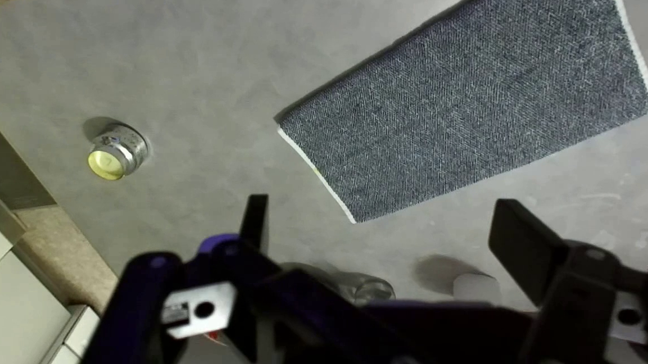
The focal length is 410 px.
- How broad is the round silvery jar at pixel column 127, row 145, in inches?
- Maybe 3.7 in.
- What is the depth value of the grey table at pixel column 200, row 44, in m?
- Maybe 0.558 m.
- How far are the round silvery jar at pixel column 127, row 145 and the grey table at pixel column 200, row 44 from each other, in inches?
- I get 7.8 in.
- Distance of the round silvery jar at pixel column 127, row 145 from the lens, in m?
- 0.623 m.
